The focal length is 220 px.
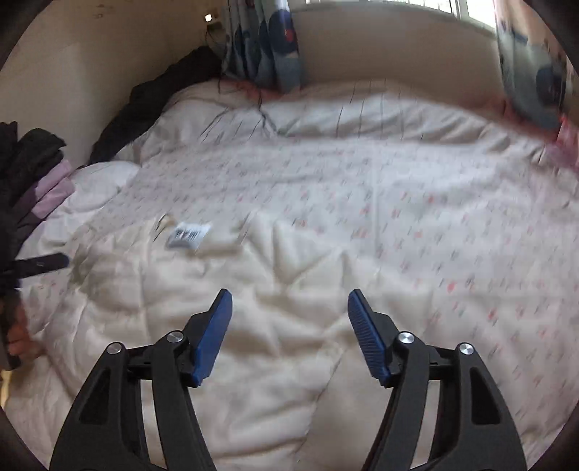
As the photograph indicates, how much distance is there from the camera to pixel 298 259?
0.729ft

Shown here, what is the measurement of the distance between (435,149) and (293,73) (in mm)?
612

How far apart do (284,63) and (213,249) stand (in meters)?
0.780

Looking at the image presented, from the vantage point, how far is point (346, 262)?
224 mm

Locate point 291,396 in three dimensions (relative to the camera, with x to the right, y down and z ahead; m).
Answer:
(0.003, 0.123, 0.140)

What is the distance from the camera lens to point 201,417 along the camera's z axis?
0.128m

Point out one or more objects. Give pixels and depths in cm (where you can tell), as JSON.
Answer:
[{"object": "label", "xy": [188, 234], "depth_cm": 27.3}, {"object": "lilac cloth", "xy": [54, 181]}]

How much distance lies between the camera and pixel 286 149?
0.435 metres

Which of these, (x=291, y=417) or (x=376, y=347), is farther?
(x=291, y=417)

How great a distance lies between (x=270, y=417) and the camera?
13.0 centimetres

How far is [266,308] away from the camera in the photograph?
191 millimetres

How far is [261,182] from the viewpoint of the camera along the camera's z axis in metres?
0.345

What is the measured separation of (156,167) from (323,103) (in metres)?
0.476

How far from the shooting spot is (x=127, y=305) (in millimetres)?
208

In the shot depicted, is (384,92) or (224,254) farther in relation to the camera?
(384,92)

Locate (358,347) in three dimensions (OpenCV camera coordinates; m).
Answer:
(0.062, 0.096, 0.169)

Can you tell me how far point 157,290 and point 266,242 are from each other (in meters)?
0.140

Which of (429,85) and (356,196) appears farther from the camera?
(429,85)
